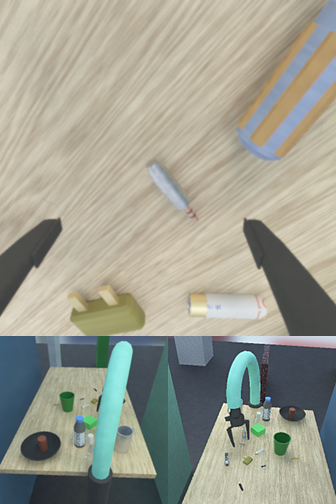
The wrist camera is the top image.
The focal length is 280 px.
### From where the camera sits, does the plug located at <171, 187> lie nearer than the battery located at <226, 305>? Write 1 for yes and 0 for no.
1

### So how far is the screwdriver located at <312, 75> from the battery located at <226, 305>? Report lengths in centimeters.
15.0 centimeters or so.

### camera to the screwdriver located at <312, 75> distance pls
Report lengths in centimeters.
The camera is 8.6 centimeters from the screwdriver located at <312, 75>.

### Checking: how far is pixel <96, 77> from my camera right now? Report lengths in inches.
Approximately 4.2 inches.

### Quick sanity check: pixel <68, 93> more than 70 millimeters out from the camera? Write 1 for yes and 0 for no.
1

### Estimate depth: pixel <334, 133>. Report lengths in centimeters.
Depth: 12.1 centimeters.

